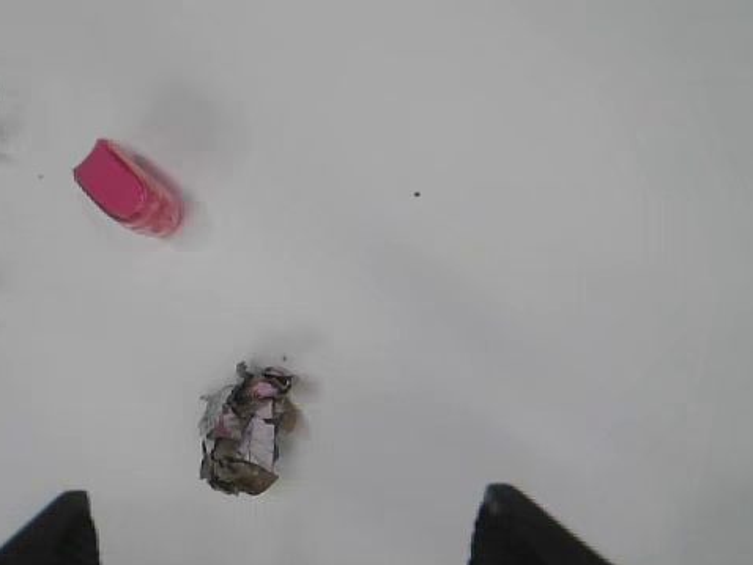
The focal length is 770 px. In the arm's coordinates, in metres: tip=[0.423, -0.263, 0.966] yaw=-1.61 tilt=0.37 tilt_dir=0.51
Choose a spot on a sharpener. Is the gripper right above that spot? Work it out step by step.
Sharpener: at (129, 188)
Going straight down, the gripper lands at: (364, 363)
Error right in the picture: about -0.082 m
Error up in the picture: about 0.066 m
Picture right, in the arm's axes = (cos(yaw), sin(yaw)) = (cos(-1.61), sin(-1.61)) = (-0.039, -0.999)
Picture up, in the arm's axes = (-sin(yaw), cos(yaw)) = (0.999, -0.039)
Move = error right * picture right + error up * picture up = -0.082 * (-0.039, -0.999) + 0.066 * (0.999, -0.039) = (0.069, 0.079) m
Target = tip + move = (0.423, -0.263) + (0.069, 0.079) = (0.492, -0.184) m
Distance to move = sqrt(0.069^2 + 0.079^2) = 0.105 m
Lined up (within 0.02 m)? 0.105 >= 0.02, so no
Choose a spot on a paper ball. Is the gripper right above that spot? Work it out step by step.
Paper ball: at (244, 430)
Going straight down, the gripper lands at: (364, 363)
Error right in the picture: about -0.042 m
Error up in the picture: about -0.023 m
Picture right, in the arm's axes = (cos(yaw), sin(yaw)) = (cos(-1.61), sin(-1.61)) = (-0.039, -0.999)
Picture up, in the arm's axes = (-sin(yaw), cos(yaw)) = (0.999, -0.039)
Move = error right * picture right + error up * picture up = -0.042 * (-0.039, -0.999) + (-0.023) * (0.999, -0.039) = (-0.021, 0.043) m
Target = tip + move = (0.423, -0.263) + (-0.021, 0.043) = (0.402, -0.220) m
Distance to move = sqrt((-0.021)^2 + 0.043^2) = 0.048 m
Lined up (within 0.02 m)? 0.048 >= 0.02, so no
